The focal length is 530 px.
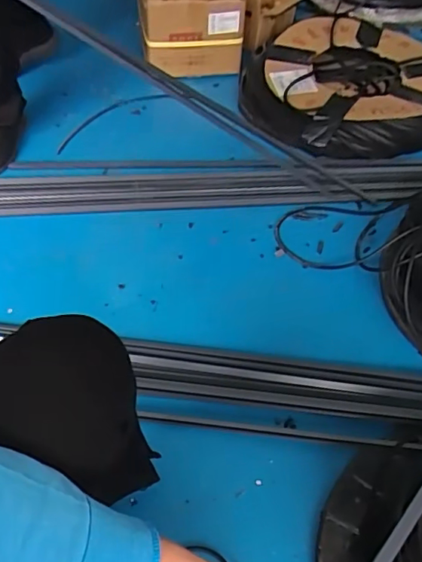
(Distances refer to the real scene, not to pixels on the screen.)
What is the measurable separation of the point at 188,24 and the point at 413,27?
716 millimetres

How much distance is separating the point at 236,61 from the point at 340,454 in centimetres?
115.0

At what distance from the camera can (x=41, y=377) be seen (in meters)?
0.40

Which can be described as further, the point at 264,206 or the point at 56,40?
the point at 56,40

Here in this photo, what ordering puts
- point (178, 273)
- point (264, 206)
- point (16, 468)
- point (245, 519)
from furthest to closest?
1. point (264, 206)
2. point (178, 273)
3. point (245, 519)
4. point (16, 468)

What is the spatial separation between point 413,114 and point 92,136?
769 mm

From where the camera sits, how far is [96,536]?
32.8 cm

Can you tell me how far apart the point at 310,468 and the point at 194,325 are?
33.7 centimetres

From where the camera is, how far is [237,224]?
3.758 ft

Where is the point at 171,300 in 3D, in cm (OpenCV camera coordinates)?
(-7.7, 4.0, 101.3)

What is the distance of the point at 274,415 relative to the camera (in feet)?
2.76

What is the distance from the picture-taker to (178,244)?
1091 millimetres

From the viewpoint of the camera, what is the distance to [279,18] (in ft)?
4.99

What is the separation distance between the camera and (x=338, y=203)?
3.920ft

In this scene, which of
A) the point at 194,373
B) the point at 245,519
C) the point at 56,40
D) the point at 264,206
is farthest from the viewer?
the point at 56,40

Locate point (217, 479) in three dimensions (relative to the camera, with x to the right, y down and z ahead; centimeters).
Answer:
(1.0, 30.5, 78.3)

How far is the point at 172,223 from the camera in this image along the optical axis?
3.760 ft

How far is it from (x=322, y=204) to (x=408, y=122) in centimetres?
30.5

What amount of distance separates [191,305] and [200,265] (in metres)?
0.09

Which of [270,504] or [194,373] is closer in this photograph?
[270,504]

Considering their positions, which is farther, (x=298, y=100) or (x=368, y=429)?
(x=298, y=100)

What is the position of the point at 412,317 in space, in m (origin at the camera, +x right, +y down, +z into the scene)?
(0.361, 0.068, 0.970)

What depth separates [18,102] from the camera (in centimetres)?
113.3
